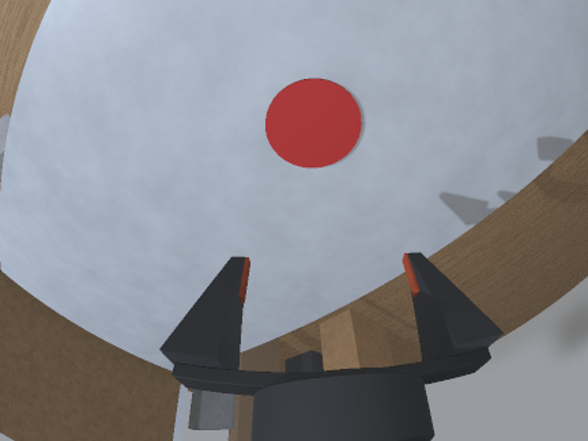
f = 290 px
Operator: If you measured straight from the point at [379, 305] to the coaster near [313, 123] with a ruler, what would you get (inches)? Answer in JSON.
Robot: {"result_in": 85.8}
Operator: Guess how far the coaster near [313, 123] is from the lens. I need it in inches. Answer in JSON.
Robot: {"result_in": 10.7}
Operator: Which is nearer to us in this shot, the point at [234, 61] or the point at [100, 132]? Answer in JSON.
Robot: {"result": "point at [234, 61]"}
